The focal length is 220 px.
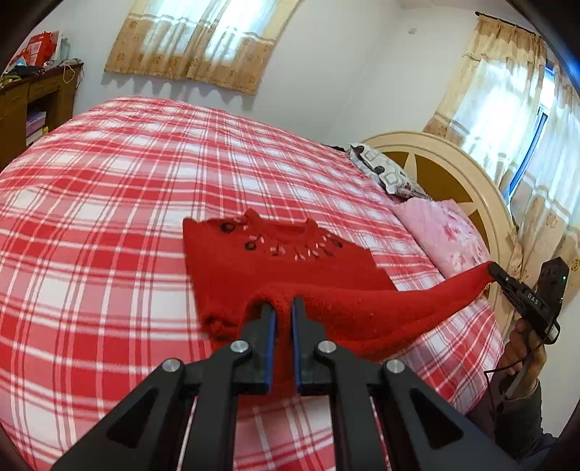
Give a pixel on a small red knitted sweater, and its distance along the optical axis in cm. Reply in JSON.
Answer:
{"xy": [290, 268], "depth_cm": 36.0}

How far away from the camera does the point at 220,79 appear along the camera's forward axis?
4.834 ft

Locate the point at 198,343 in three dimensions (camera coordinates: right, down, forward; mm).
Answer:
(-95, 107, 218)

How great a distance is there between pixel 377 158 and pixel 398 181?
0.25 meters

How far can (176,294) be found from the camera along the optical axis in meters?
0.25

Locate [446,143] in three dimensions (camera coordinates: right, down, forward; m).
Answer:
(1.066, -0.680, 1.037)

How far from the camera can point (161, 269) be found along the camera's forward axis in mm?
264

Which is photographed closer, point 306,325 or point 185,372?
point 185,372

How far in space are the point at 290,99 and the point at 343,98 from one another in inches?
23.28

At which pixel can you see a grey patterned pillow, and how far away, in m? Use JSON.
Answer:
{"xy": [384, 174], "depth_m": 1.142}

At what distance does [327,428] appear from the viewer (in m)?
0.19

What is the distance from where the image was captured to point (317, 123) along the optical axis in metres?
2.07

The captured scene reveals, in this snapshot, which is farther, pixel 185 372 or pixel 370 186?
pixel 370 186

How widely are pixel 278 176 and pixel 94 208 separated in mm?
499

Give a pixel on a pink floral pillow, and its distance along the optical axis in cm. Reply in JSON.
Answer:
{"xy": [446, 232], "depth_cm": 76.2}

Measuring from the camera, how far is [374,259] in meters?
0.53

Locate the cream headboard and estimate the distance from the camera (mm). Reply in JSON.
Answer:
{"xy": [452, 174], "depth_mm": 1017}

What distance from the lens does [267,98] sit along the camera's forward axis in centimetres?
176.7

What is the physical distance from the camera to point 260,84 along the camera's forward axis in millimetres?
1647

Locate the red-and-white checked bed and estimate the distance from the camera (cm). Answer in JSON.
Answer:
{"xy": [108, 202], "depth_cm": 29.1}

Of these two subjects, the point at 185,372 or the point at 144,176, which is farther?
the point at 144,176

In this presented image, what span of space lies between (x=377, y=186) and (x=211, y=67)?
5.511ft
